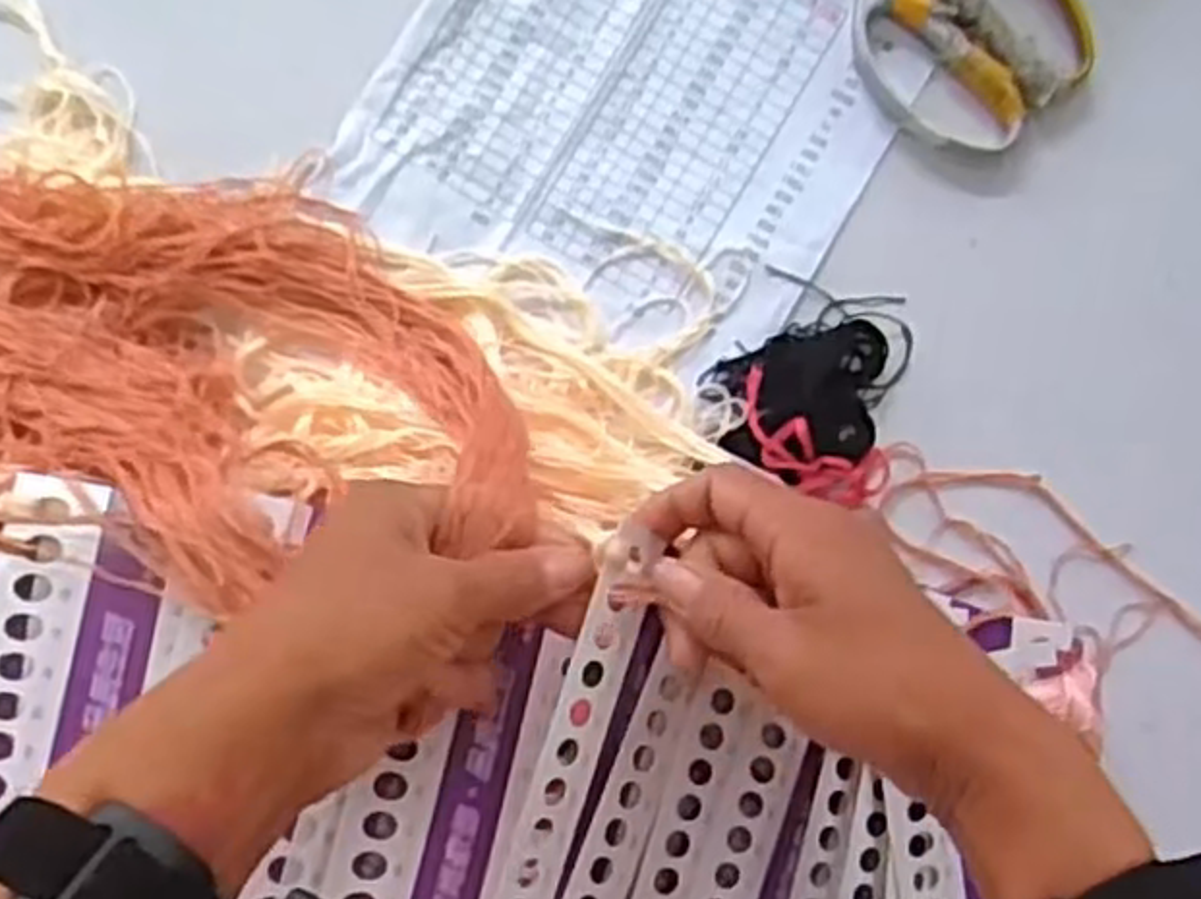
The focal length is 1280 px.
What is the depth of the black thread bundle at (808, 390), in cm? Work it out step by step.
Edges: (703, 377), (878, 377)
True size ≈ 7.4 cm
Apparent size = 878 - 703 = 175 px
Depth = focal length · true size / apparent size = 1280 · 7.4 / 175 = 54.1 cm
